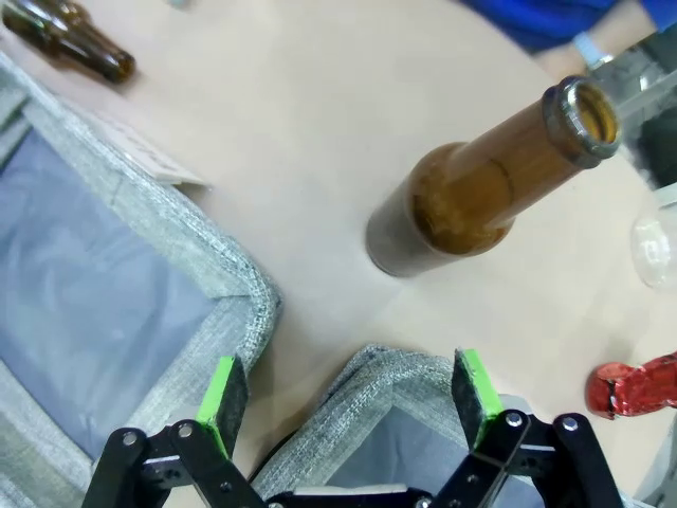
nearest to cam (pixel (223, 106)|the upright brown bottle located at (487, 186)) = upright brown bottle located at (487, 186)
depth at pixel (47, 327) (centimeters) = 22.6
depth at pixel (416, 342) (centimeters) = 26.8
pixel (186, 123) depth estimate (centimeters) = 26.3
